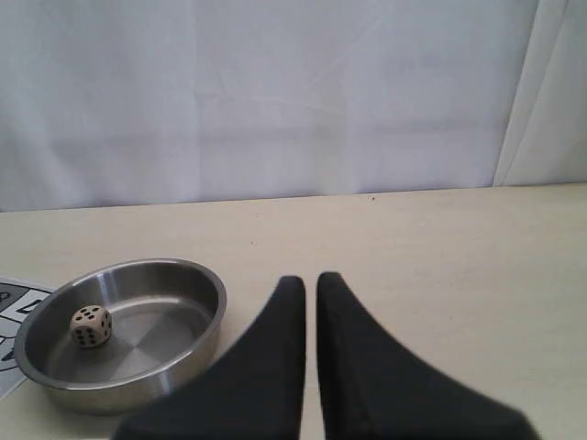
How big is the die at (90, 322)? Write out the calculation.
True size ≈ 3.9 cm
Opposite edges: (90, 305), (90, 347)
Size in pixels = 347 - 305 = 42 px
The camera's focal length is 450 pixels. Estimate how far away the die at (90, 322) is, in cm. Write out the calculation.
Distance from the camera = focal length × true size / size in pixels = 450 × 3.9 / 42 = 41.8 cm
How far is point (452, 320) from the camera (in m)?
0.450
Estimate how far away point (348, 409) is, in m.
0.060
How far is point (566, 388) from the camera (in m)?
0.370
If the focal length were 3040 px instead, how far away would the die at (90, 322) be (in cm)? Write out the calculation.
Distance from the camera = focal length × true size / size in pixels = 3040 × 3.9 / 42 = 282.3 cm
